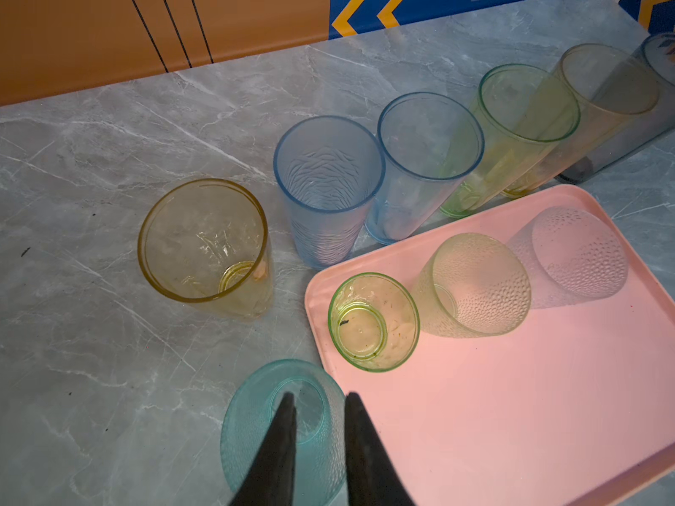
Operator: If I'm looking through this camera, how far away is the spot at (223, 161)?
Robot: 365 millimeters
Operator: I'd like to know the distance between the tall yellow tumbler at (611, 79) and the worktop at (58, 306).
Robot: 596 millimeters
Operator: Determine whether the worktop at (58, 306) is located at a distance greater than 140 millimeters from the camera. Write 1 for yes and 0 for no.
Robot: 1
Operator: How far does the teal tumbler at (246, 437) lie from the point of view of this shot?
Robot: 167 millimeters
